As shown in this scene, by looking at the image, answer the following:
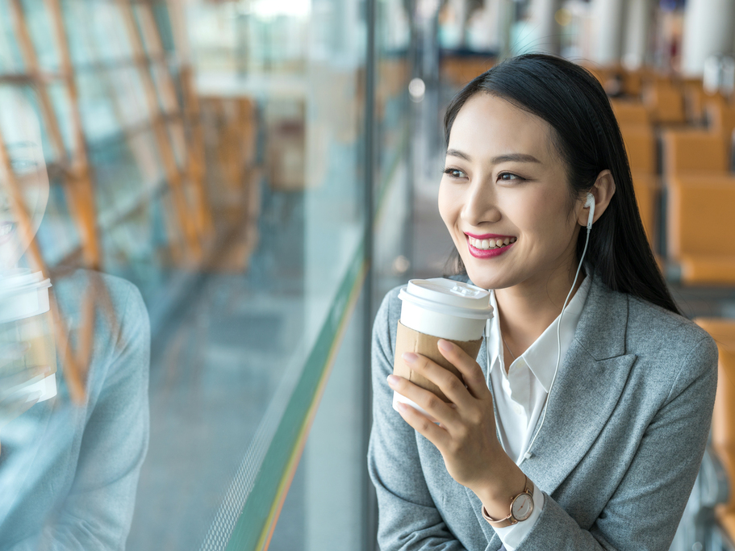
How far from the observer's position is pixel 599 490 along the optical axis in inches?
43.2

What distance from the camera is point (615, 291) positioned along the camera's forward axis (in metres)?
1.23

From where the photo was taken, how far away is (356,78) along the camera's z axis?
2.25 meters

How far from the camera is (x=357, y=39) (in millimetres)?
2227

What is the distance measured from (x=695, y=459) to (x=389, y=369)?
502 millimetres

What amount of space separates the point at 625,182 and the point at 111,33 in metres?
5.03

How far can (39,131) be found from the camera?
1.97 ft

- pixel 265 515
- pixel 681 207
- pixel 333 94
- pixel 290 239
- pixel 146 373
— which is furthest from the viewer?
pixel 681 207

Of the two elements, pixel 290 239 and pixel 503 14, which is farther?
pixel 503 14

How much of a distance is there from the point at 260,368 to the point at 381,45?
1494 millimetres

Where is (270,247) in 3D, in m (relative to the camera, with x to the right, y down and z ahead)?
(-0.51, -0.15, 3.68)

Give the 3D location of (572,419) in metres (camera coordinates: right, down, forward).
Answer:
(0.33, 0.23, 1.13)

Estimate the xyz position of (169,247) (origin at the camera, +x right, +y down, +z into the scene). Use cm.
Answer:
(-175, -25, 618)

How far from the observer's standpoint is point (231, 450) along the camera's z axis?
3.76 ft

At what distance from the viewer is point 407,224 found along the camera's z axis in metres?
5.23

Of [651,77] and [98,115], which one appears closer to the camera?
[98,115]

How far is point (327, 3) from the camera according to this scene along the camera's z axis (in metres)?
2.08

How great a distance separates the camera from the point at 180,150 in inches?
259

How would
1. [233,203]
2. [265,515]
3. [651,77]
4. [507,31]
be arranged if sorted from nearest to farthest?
[265,515]
[233,203]
[507,31]
[651,77]

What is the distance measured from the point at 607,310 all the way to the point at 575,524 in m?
0.37

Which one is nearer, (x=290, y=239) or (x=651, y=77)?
(x=290, y=239)

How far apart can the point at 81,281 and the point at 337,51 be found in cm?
180

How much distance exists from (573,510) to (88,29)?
16.4 ft
